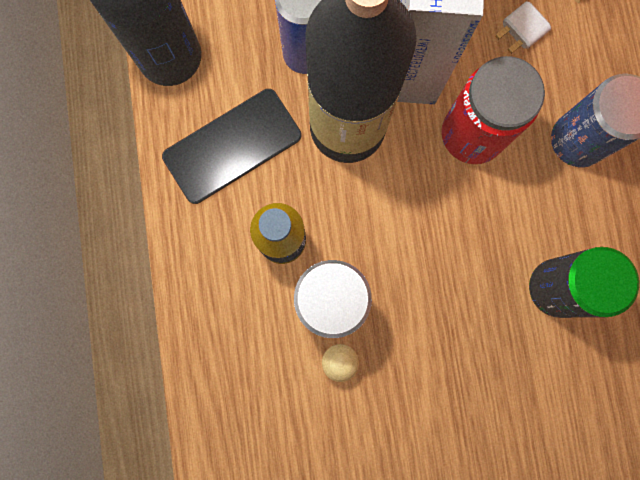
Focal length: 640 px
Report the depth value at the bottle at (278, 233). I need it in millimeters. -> 598 mm.
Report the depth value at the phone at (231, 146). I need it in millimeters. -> 723 mm.
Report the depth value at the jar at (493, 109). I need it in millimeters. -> 592 mm.
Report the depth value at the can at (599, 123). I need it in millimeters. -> 613 mm.
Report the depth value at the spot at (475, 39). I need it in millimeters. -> 747 mm.
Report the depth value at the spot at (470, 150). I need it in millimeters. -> 677 mm.
